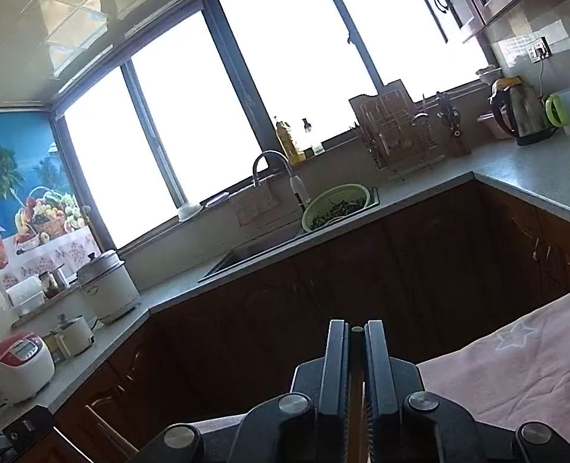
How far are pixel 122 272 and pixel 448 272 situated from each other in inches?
58.92

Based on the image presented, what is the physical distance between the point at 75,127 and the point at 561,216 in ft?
9.069

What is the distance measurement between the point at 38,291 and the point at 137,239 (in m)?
0.791

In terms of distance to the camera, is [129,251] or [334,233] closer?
[334,233]

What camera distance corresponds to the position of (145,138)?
2174mm

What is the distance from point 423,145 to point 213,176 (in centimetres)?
121.9

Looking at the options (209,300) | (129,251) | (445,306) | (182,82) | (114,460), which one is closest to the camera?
(114,460)

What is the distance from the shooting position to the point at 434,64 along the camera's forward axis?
1707mm

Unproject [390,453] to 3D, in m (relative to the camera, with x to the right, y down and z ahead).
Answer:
(0.020, 0.046, 0.064)

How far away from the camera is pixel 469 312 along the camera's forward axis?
125.0 cm

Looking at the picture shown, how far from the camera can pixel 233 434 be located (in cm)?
7.4

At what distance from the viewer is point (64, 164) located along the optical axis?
2.232 meters

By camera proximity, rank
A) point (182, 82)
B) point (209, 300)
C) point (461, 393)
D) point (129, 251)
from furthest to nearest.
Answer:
point (129, 251)
point (182, 82)
point (209, 300)
point (461, 393)

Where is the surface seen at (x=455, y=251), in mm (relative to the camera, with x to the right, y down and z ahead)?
(603, 73, 1208)

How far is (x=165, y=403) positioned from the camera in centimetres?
137.2

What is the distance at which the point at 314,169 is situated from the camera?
1.784 metres

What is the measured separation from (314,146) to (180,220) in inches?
34.17

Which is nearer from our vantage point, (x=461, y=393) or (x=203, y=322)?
(x=461, y=393)

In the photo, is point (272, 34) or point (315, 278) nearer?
point (315, 278)

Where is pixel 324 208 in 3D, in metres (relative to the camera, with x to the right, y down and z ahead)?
(0.172, -0.100, 1.615)

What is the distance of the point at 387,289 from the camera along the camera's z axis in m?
1.299

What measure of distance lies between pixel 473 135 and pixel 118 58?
2.165 meters

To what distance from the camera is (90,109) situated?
2.207m
